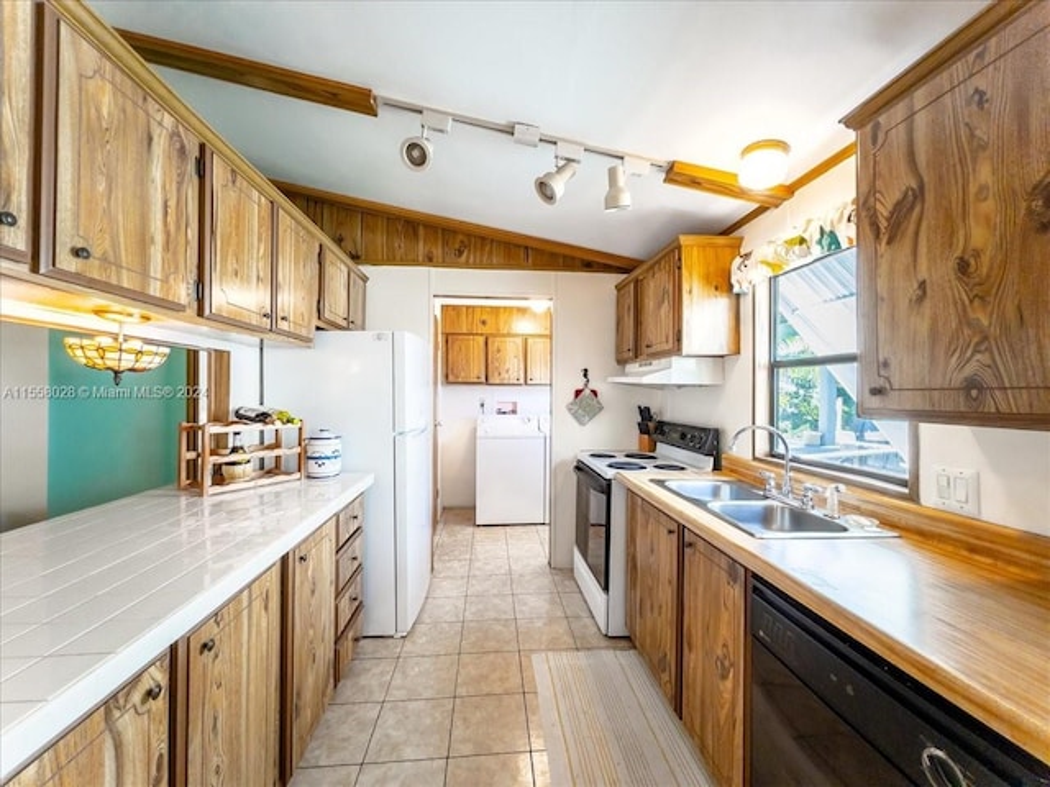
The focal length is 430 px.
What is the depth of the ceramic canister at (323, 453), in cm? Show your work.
Edge pixels: (322, 428), (322, 478)
Actual size ≈ 25.5 cm
Size in the image = 478 − 428 = 50 px
Depth = focal length × actual size / size in the image = 430 × 25.5 / 50 = 219.3 cm
